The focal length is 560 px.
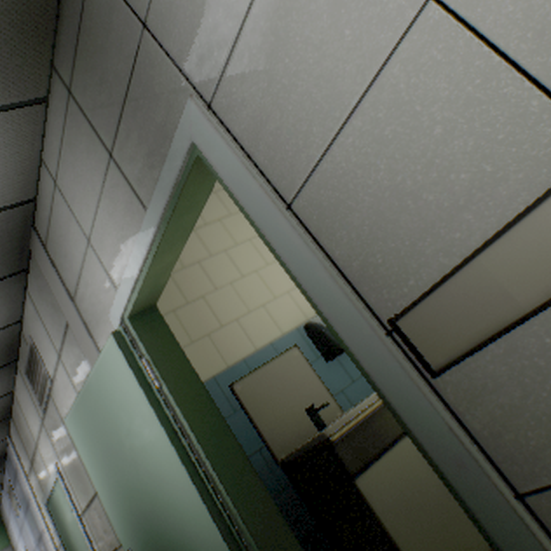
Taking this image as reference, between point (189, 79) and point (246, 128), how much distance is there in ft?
1.14

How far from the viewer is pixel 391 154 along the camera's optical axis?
4.89 ft

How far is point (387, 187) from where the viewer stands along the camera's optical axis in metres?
1.55

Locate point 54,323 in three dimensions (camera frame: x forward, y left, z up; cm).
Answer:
(456, 184, -38)

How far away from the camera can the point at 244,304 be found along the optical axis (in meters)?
4.10

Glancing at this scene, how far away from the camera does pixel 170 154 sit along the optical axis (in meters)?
2.23

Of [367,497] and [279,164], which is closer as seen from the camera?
[279,164]

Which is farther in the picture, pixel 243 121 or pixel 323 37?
pixel 243 121

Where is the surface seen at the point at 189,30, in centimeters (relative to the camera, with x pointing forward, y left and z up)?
(188, 31, 89)

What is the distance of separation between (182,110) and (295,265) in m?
0.77

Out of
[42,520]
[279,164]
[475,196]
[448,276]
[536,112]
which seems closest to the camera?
[536,112]

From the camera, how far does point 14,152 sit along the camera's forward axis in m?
3.24

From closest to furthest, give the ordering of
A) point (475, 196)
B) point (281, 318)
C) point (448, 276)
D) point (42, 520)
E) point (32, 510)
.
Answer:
1. point (475, 196)
2. point (448, 276)
3. point (281, 318)
4. point (42, 520)
5. point (32, 510)

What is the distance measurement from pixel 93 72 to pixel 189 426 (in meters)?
1.91

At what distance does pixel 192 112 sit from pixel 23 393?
5.66 m

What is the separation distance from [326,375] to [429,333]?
2.54m

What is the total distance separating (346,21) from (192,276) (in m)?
2.82

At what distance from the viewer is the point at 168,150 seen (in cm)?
228

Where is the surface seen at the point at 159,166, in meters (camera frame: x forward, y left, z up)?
(2.39, 0.52, 0.49)

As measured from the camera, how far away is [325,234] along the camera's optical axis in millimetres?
1795

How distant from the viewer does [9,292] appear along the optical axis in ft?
15.5

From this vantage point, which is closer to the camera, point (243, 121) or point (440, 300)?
point (440, 300)

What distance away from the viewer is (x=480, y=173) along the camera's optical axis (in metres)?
1.34
